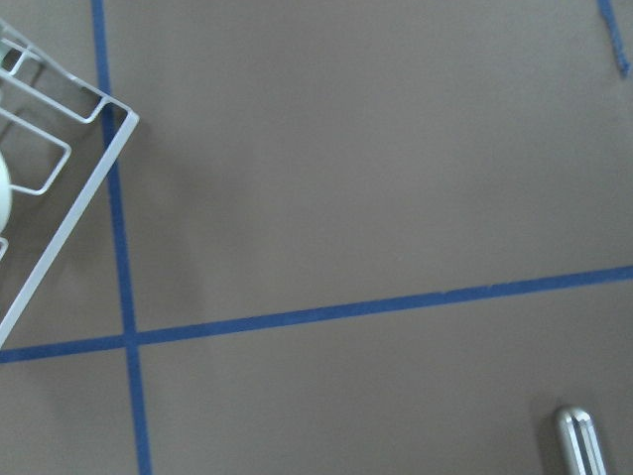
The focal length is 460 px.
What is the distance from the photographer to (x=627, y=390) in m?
0.324

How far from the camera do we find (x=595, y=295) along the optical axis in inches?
13.11

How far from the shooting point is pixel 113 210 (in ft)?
1.158

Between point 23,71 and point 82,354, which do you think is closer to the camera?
point 82,354

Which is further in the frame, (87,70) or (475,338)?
(87,70)

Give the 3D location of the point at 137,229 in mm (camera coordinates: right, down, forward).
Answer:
(-136, -6, 351)

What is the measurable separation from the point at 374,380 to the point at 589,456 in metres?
0.159

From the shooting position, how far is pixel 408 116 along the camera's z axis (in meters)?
0.352

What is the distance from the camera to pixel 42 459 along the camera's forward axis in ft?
1.108

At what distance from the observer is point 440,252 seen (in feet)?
1.117

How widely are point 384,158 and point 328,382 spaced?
0.561 feet

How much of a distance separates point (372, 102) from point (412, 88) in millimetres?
32

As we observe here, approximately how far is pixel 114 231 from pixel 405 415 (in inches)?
10.03

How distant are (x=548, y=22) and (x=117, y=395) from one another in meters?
0.432

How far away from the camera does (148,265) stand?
0.348m

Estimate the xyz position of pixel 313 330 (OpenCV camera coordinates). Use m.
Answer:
(-0.003, 0.068, 0.338)

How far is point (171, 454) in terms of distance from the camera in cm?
33.4

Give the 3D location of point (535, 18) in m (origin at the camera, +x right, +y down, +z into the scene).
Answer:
(0.169, -0.170, 0.356)

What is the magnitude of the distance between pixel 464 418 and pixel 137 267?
0.264 m

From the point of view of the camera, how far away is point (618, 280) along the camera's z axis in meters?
0.333

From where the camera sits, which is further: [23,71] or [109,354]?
[23,71]
